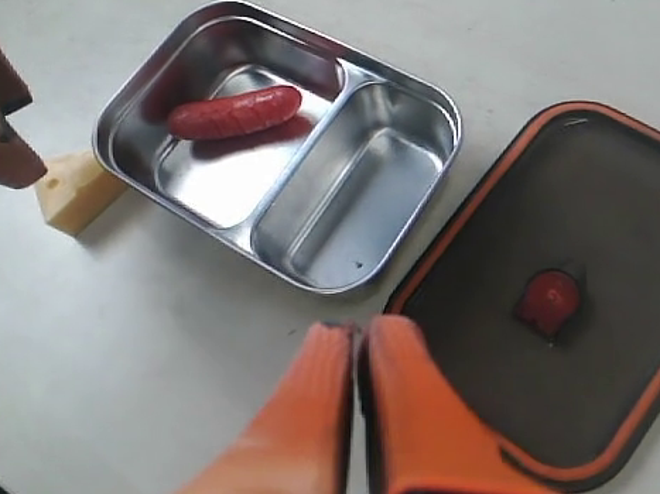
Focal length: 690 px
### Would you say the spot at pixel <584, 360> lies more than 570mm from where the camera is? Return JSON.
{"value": false}

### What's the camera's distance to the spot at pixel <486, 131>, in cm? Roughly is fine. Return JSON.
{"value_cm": 47}

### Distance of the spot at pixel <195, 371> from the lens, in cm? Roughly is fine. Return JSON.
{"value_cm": 45}

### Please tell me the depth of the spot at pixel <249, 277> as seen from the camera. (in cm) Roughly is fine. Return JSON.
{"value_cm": 46}

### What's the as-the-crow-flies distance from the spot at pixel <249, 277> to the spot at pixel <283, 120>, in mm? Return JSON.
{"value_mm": 114}

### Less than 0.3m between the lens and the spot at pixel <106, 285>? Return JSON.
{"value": false}

